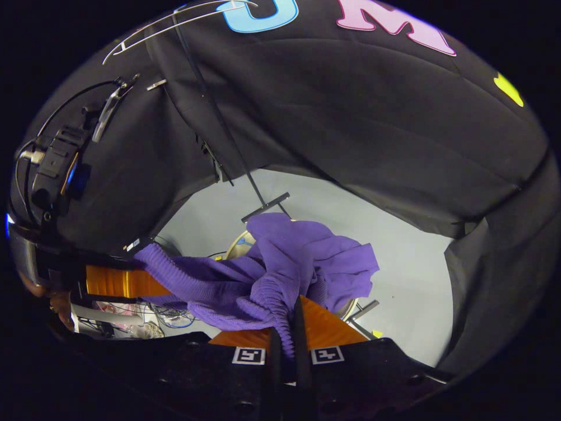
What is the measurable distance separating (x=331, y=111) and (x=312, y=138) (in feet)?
0.532

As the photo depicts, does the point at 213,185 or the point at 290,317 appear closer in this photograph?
the point at 290,317

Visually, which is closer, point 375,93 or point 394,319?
point 375,93

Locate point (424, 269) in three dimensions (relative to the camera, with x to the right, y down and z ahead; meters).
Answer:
(0.660, 0.302, 0.631)

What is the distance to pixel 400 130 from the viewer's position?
1.511 ft

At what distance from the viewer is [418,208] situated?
680 millimetres

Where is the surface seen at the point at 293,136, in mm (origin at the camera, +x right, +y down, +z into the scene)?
(53, -349, 721)

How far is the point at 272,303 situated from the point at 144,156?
107.7 cm

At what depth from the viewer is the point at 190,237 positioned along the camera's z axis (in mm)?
1029

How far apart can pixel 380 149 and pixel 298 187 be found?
49.9 centimetres

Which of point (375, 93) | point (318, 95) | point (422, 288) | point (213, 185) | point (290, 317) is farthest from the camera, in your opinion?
point (213, 185)

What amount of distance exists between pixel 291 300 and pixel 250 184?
1.001 m

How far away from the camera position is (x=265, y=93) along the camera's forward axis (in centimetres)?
58.3

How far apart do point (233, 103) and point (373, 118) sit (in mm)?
622

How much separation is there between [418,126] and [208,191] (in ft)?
3.885

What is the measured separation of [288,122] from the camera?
2.183ft

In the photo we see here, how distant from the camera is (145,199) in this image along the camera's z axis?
0.925 meters

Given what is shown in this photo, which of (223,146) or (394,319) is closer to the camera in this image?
(394,319)

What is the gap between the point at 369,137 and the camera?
553mm

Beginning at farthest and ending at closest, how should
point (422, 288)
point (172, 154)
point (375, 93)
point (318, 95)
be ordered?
point (172, 154), point (422, 288), point (318, 95), point (375, 93)

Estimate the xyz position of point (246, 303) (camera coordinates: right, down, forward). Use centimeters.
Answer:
(-2.3, 6.9, 10.8)

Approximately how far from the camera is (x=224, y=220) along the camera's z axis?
100.8 centimetres

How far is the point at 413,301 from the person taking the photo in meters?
0.577
